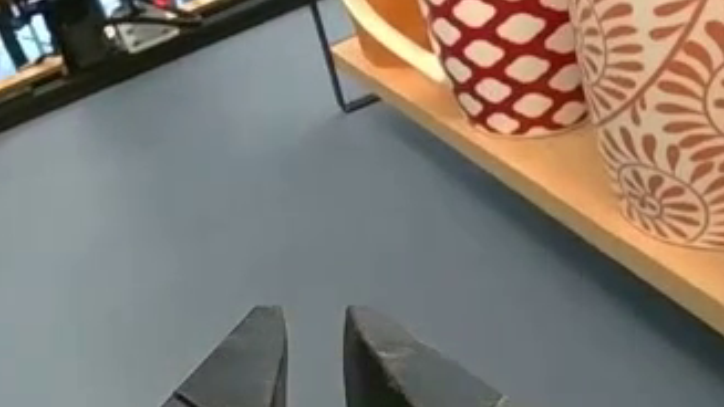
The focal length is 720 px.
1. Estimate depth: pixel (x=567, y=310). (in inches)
12.1 inches
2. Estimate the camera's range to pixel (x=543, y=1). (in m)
0.284 meters
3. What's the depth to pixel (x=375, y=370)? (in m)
0.085 meters
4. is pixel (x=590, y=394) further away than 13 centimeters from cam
yes
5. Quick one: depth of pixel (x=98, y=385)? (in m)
0.332 meters
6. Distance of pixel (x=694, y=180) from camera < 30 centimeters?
yes
